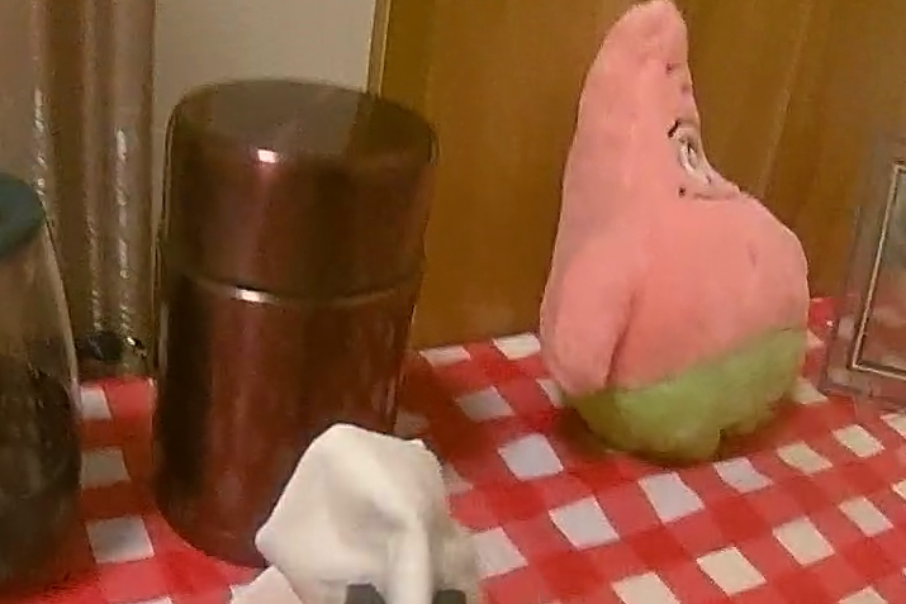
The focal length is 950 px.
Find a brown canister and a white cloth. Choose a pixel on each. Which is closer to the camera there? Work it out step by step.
Brown canister: pixel (299, 186), depth ≈ 34.1 cm
White cloth: pixel (363, 513), depth ≈ 14.2 cm
Comparison: 14.2 < 34.1
Closer: white cloth
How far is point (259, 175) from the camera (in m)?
0.336
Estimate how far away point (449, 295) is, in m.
0.582
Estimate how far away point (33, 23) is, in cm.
113.0
